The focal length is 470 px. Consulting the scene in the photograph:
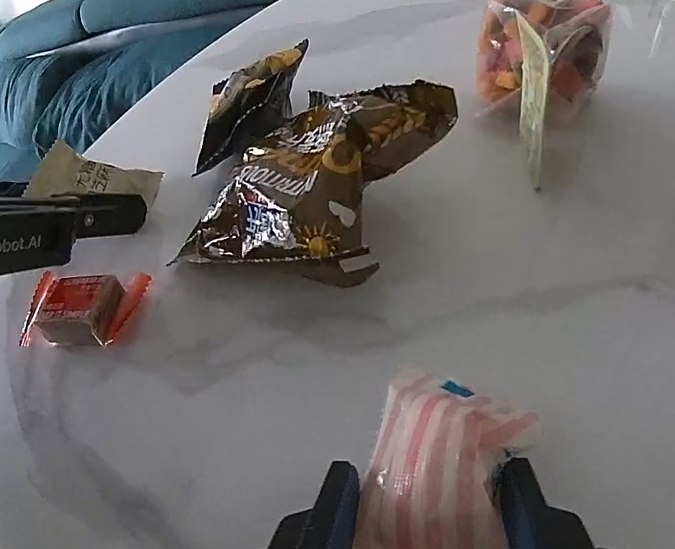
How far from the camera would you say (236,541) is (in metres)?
0.114

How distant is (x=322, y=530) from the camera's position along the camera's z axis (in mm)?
84

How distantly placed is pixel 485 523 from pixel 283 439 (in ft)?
0.207

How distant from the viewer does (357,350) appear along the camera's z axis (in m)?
0.145

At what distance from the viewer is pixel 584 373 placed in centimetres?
12.6

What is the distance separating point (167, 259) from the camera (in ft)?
0.615

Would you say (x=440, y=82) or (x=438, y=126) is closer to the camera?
(x=438, y=126)

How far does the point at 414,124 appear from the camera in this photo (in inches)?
5.91

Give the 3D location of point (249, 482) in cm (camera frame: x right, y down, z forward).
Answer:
(-2.7, 5.8, 12.5)

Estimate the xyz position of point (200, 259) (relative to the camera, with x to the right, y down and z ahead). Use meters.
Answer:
(-0.049, -0.006, 0.165)

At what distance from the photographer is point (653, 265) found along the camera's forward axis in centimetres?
14.6

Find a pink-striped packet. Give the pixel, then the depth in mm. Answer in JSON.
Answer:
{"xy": [435, 498], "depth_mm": 99}

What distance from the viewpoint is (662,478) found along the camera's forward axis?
0.100m

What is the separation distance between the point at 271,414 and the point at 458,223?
0.096 m

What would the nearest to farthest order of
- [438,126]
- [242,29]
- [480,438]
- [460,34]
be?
[480,438], [438,126], [460,34], [242,29]

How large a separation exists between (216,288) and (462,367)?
94 mm

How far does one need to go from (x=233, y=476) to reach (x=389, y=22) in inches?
12.31

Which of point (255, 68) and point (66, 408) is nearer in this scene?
point (66, 408)
